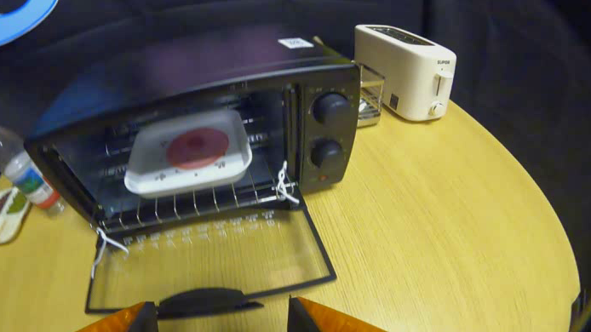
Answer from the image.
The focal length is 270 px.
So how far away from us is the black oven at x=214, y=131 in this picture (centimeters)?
35.0 cm

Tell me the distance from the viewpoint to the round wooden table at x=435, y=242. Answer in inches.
11.2 in

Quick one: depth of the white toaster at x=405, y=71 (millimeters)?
402 mm

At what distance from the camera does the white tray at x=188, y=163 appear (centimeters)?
30.0 cm

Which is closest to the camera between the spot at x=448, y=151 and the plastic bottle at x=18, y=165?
The plastic bottle at x=18, y=165

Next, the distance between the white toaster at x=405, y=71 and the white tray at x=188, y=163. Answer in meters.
0.373 m

